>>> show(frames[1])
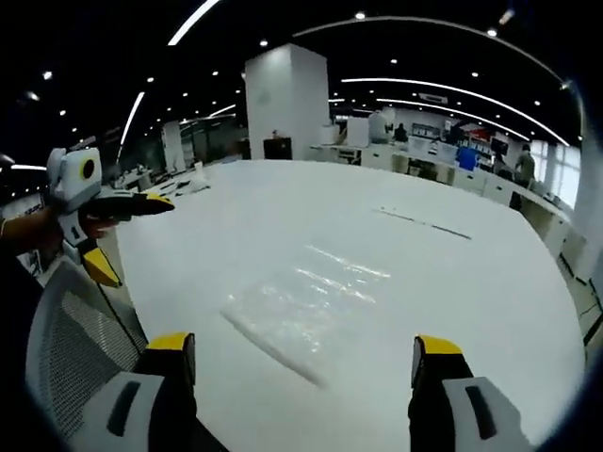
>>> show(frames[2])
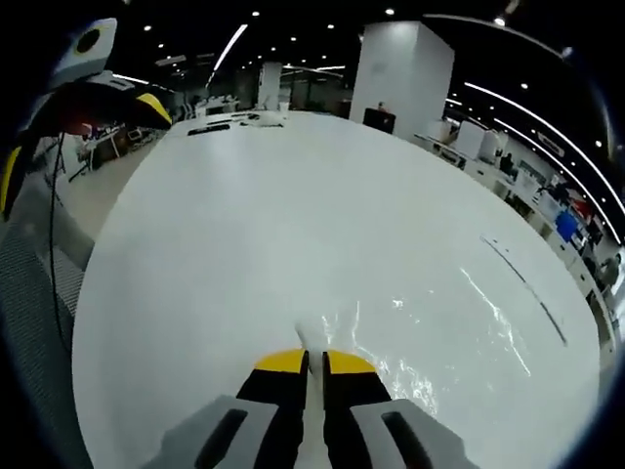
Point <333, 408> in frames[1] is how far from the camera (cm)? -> 13.9 cm
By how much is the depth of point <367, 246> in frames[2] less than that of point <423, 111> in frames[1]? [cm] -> 429.7 cm
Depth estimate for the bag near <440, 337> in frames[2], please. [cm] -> 14.0 cm
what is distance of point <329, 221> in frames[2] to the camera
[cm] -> 24.2 cm
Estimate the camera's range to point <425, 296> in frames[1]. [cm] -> 25.2 cm
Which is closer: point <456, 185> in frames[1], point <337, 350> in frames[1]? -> point <337, 350> in frames[1]
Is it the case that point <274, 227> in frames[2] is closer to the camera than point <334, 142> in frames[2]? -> yes
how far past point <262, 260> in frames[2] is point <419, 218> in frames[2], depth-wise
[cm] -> 10.6 cm
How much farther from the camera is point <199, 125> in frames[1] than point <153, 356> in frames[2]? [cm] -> 449.8 cm
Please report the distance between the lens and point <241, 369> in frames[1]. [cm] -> 17.9 cm
